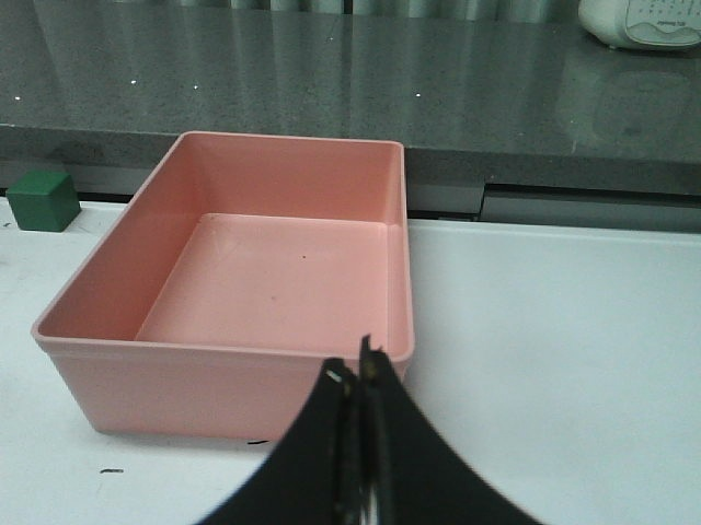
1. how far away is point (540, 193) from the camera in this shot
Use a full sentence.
Relative to the camera, point (540, 193) sits at a depth of 0.63 meters.
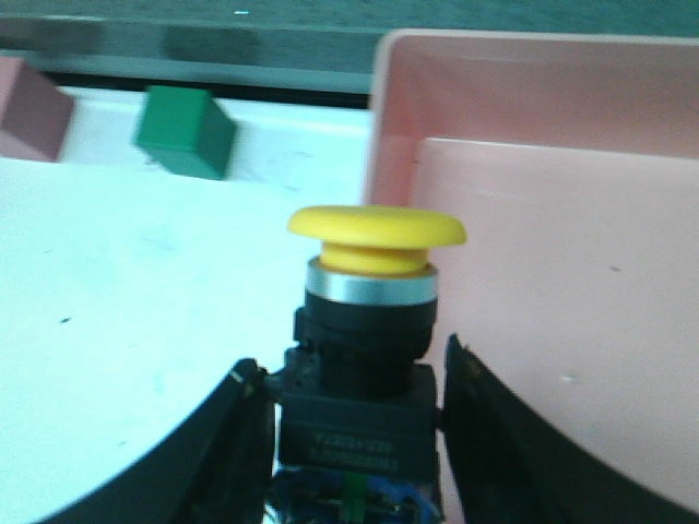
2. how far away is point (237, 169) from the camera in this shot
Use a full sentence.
Relative to the camera, point (237, 169) sits at a depth of 0.41 meters.
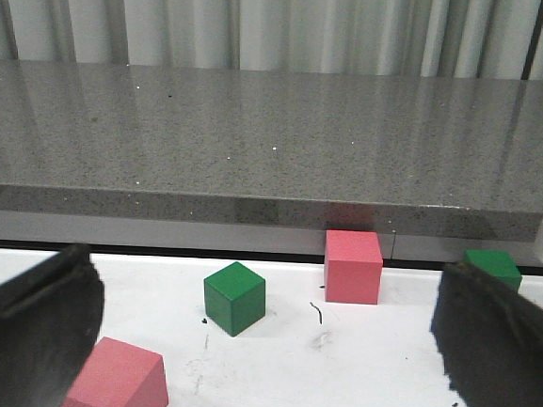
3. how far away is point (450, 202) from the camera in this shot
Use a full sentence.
Relative to the camera, point (450, 202) sits at a depth of 0.55 meters.
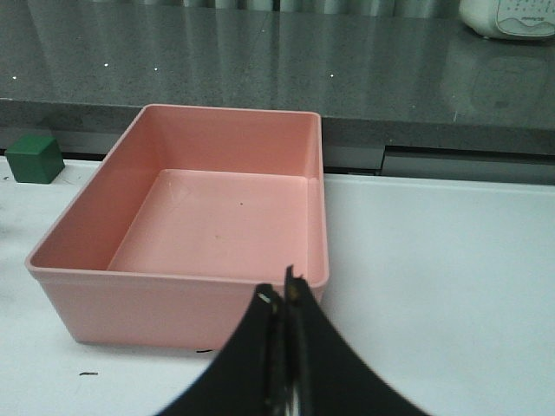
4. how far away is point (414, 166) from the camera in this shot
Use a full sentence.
Relative to the camera, point (414, 166) sits at a depth of 0.64 meters.
